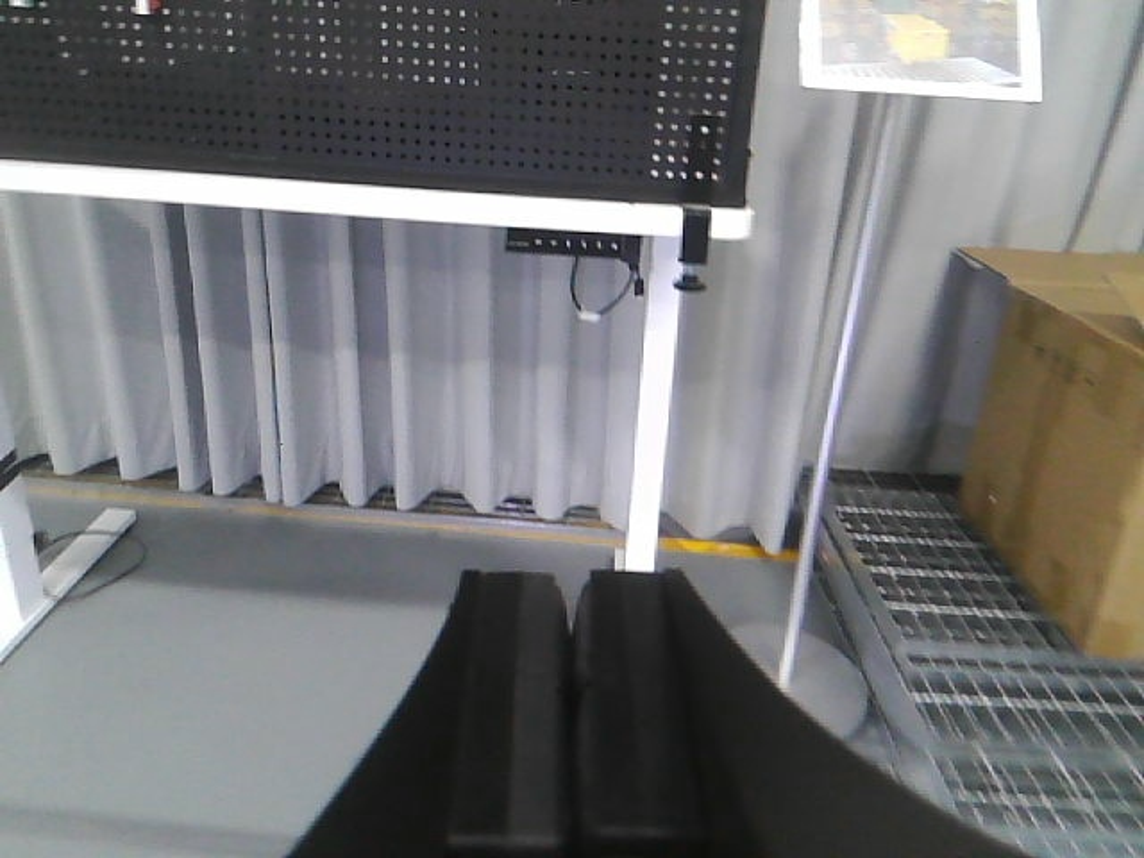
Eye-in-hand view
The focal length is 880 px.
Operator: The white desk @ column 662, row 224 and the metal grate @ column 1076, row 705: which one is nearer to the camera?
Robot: The white desk
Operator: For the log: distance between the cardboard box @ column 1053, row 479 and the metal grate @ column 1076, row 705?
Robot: Approx. 327 mm
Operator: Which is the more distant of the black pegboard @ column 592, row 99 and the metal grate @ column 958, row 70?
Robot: The metal grate
